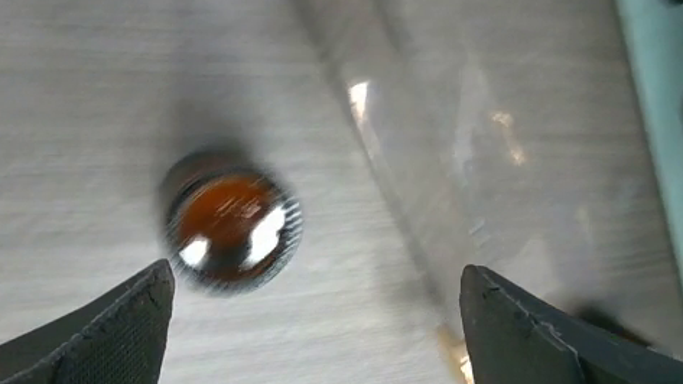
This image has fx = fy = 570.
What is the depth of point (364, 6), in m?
0.213
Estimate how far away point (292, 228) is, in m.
0.214
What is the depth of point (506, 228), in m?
0.268
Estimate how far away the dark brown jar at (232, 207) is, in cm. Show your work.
True size ≈ 5.3 cm
Endpoints: (232, 150), (232, 292)
Size in the image = 292 - 150 = 142 px
Distance = focal length · true size / size in the image = 570 · 5.3 / 142 = 21.3 cm
